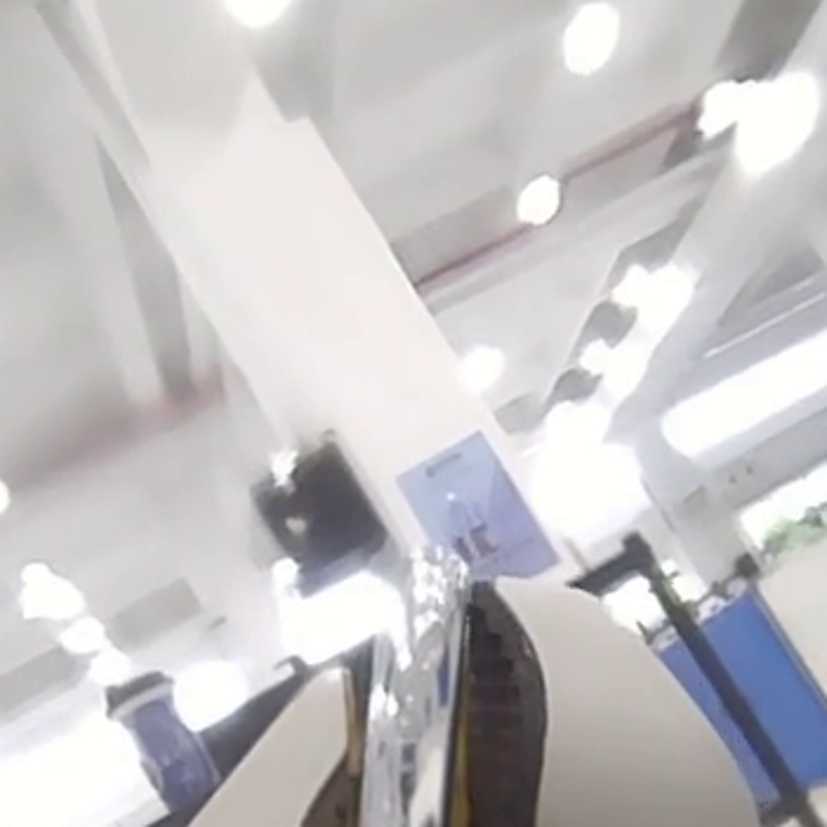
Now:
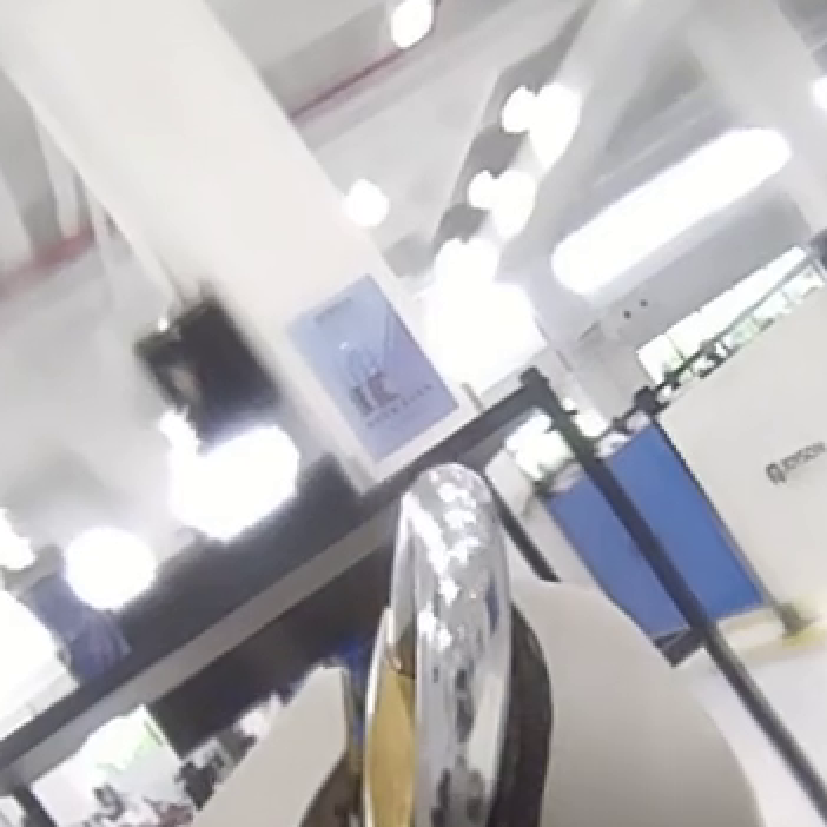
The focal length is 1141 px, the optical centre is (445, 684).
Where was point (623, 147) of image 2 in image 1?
[735, 323]
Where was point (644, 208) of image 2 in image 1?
[753, 381]
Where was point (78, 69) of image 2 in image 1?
[224, 232]
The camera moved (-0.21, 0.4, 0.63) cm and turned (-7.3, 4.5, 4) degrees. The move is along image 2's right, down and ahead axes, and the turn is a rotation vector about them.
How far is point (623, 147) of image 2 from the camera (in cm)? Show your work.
Match in image 1: (735, 323)
Lens distortion: small
Without the rotation = (735, 323) rotated by (7.3, -4.5, -4) degrees = (622, 146)
Shift in x = 622 - 623 = -1 px, too small to triangulate
Estimated depth ≈ 613.3 cm
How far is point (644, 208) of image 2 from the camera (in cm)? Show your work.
Match in image 1: (753, 381)
Lens distortion: small
Without the rotation = (753, 381) rotated by (7.3, -4.5, -4) degrees = (643, 207)
Shift in x = 643 - 644 = -1 px, too small to triangulate
Estimated depth ≈ 611.3 cm
